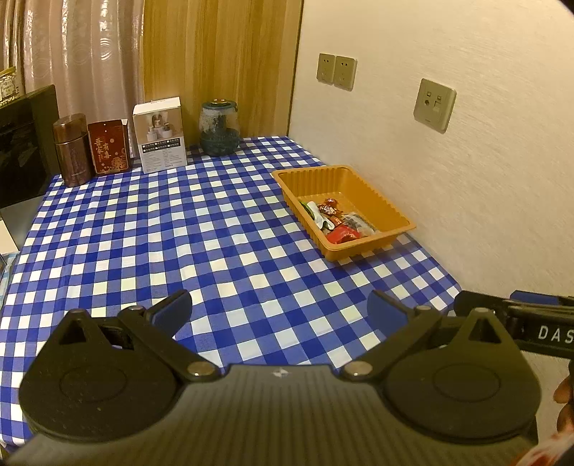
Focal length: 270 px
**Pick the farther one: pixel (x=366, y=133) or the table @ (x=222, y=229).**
Pixel (x=366, y=133).

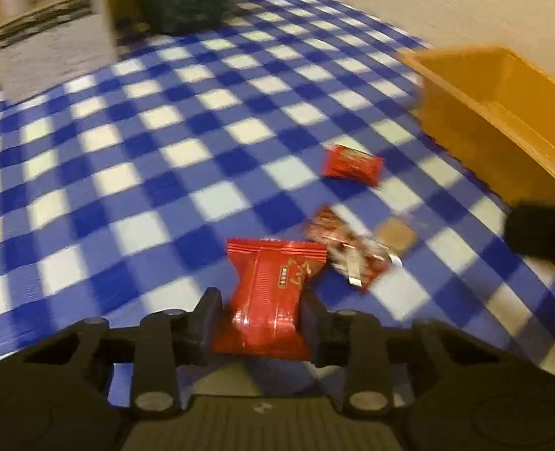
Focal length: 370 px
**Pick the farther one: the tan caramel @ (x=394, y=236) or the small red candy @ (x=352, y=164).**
The small red candy.

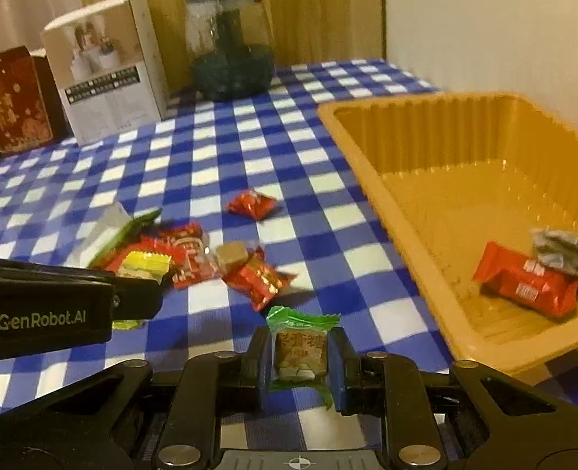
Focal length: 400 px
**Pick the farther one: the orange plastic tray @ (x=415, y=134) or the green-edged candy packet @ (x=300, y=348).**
The orange plastic tray.

